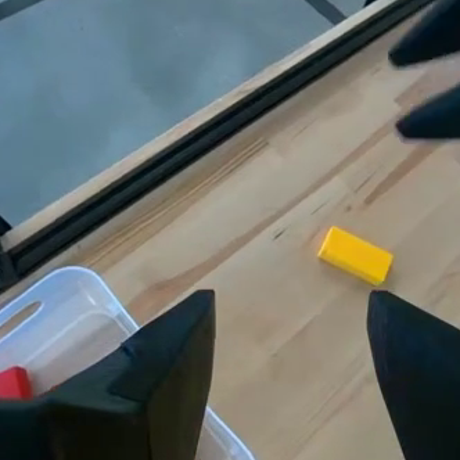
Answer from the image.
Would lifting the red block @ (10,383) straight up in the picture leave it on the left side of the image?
yes

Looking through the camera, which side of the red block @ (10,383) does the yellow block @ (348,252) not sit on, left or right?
left

